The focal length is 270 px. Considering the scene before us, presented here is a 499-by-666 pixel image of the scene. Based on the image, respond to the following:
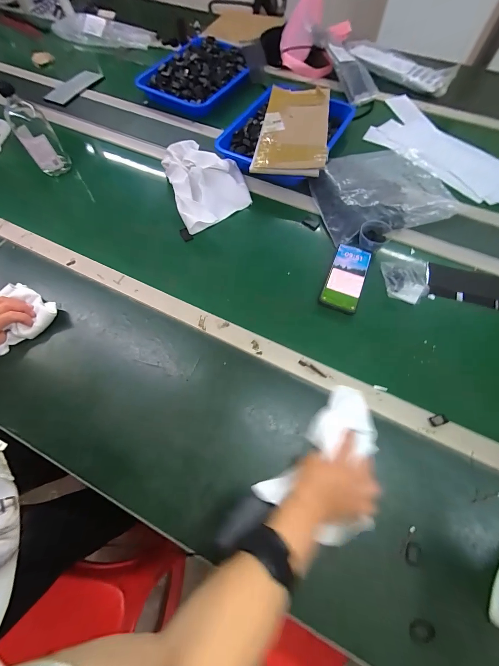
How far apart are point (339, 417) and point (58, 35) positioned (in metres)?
1.875

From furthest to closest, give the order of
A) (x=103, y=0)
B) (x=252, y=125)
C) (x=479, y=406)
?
(x=103, y=0) → (x=252, y=125) → (x=479, y=406)

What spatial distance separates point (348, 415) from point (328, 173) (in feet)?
1.824

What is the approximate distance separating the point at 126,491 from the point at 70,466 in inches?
3.96

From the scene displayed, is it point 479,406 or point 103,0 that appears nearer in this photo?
point 479,406

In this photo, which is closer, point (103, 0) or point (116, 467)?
point (116, 467)

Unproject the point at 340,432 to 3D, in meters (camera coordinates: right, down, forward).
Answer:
(0.136, 0.148, 0.407)

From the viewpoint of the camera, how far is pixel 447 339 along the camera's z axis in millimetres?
511

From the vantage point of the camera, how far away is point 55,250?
600 mm

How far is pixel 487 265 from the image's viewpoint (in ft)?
1.902

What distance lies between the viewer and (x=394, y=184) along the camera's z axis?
0.669 m

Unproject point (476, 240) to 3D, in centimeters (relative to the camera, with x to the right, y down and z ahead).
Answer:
(52.0, -21.2, 62.4)

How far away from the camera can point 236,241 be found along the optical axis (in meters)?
0.638

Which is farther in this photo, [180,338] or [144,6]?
[144,6]

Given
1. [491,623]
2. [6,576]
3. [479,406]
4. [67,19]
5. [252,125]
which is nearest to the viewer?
[6,576]

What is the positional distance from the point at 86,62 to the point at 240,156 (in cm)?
115.0

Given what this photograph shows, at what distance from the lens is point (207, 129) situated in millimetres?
810

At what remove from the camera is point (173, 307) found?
54.7cm

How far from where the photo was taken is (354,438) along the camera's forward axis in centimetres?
40.1

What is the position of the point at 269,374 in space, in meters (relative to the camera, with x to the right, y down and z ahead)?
(0.036, 0.075, 0.493)

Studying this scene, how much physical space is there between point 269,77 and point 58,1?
1132 millimetres

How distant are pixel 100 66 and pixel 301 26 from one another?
849mm

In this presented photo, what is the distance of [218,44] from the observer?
3.101 ft
